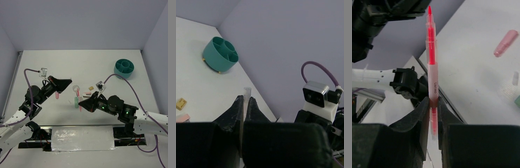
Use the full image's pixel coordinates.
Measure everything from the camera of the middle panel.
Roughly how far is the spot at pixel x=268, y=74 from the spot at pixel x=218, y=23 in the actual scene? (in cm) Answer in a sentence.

The direct distance between the spot at pixel x=268, y=74 and the spot at pixel x=218, y=23 works out to 46 cm.

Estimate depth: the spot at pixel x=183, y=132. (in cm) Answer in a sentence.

The spot at pixel x=183, y=132 appears at a camera distance of 3 cm.

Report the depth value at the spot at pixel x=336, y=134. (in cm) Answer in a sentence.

The camera sees the spot at pixel x=336, y=134 at a depth of 24 cm.

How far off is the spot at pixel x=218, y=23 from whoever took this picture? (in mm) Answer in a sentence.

The depth of the spot at pixel x=218, y=23 is 862 mm.

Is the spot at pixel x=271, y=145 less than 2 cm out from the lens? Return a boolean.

false

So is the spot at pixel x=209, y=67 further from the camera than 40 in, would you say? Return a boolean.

false

